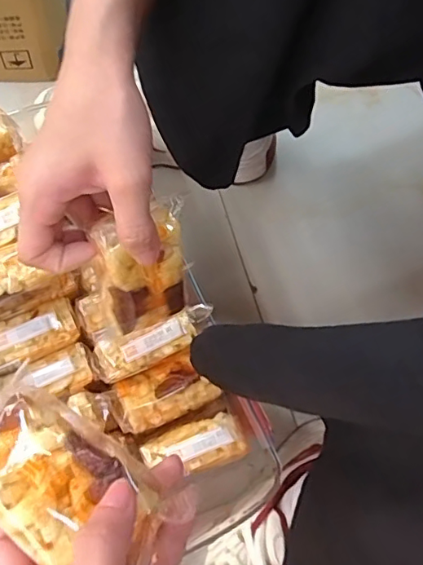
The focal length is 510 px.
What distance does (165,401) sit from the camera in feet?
1.281

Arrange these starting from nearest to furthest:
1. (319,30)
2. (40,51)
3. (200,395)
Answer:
(319,30) < (200,395) < (40,51)

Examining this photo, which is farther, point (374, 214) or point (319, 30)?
point (374, 214)

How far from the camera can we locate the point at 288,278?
1.798 ft

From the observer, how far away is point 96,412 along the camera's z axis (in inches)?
14.97

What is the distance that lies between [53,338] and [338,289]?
0.302 m

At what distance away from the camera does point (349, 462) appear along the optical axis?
0.293 meters

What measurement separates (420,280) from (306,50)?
0.361m

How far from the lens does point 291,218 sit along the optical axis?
566 mm

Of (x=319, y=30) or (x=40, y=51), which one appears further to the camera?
(x=40, y=51)

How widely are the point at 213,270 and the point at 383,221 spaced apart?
0.199m

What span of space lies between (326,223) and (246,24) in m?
0.339

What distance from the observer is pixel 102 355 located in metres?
0.398

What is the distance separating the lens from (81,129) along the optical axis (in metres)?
0.232

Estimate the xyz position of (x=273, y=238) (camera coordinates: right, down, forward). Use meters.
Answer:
(0.063, -0.051, 0.557)

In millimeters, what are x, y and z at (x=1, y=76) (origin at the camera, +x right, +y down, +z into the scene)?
(-240, -236, 533)

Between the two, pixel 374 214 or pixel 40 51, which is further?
pixel 374 214

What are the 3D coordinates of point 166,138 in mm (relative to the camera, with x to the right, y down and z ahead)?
(-29, -90, 303)

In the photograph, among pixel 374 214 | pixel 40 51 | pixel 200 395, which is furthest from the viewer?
pixel 374 214

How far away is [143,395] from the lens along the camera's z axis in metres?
0.390

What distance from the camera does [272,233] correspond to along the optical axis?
0.559m

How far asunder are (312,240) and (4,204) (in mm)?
334

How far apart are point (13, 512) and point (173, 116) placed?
8.49 inches
